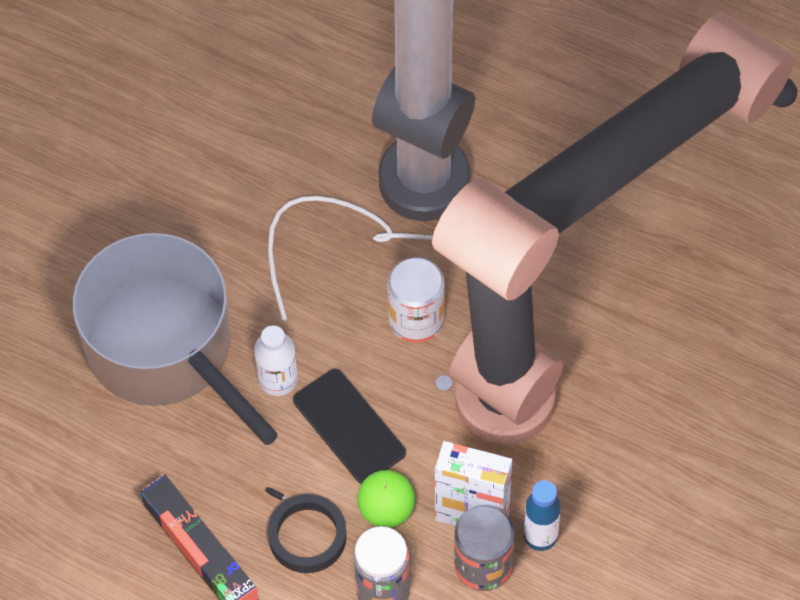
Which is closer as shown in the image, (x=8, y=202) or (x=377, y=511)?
(x=377, y=511)

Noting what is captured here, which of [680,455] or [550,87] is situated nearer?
[680,455]

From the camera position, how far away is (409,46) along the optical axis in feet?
10.814

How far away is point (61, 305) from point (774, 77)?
1.002 m

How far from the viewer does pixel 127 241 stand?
3485mm

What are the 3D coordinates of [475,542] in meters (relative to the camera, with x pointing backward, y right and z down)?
(-3.276, 0.093, 0.300)

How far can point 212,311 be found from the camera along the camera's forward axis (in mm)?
3554

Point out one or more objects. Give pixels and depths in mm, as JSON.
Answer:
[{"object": "pot", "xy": [158, 324], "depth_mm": 3545}, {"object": "jar", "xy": [381, 565], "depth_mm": 3236}]

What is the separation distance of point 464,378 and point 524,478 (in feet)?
0.523

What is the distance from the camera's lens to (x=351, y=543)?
3396 mm

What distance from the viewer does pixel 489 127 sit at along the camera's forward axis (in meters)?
3.689

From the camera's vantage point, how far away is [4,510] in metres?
3.425

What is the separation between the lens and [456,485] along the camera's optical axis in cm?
329.3

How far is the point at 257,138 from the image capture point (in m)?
3.686

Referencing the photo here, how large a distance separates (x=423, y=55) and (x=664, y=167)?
19.68 inches

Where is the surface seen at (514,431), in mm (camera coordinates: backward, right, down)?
(-3430, 148, 170)

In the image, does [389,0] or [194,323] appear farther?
[389,0]

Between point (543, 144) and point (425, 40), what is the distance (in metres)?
0.444
